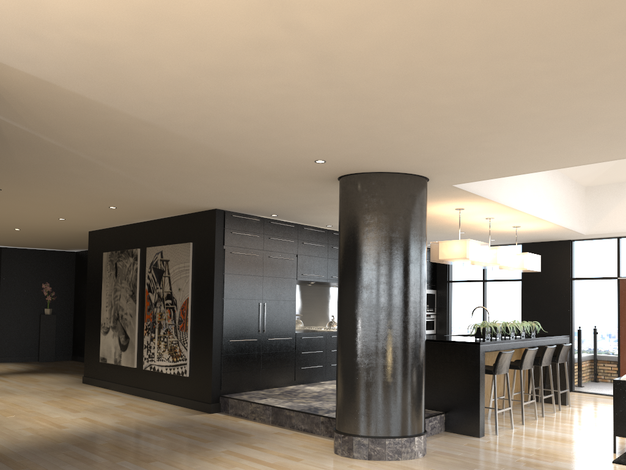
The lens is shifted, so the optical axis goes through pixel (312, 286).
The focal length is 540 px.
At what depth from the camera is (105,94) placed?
11.1ft

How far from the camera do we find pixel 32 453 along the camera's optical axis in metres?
5.10

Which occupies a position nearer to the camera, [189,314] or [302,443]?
[302,443]

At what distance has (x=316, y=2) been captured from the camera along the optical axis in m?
2.32

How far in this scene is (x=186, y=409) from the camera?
24.3 feet

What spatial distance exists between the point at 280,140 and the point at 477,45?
1.91 m

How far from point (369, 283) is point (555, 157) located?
194cm

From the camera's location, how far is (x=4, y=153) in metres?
4.76

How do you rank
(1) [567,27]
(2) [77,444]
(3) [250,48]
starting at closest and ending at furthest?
(1) [567,27]
(3) [250,48]
(2) [77,444]

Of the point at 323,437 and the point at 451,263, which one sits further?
the point at 451,263

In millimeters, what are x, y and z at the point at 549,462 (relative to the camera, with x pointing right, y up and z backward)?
(2235, -1665, -5105)

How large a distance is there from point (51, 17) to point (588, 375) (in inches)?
384

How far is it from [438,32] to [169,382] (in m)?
6.45

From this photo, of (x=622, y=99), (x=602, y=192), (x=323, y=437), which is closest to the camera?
(x=622, y=99)

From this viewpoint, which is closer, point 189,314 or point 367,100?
point 367,100

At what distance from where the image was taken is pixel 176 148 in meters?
4.52

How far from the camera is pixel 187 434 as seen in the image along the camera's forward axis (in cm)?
599

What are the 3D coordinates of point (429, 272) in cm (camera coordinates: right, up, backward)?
(244, 31, -1133)

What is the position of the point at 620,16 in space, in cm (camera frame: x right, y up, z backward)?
(136, 120, -239)

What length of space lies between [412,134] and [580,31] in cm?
160

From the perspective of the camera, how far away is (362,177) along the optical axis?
5220mm

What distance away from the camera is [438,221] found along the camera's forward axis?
8041mm

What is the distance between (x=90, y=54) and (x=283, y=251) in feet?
17.8
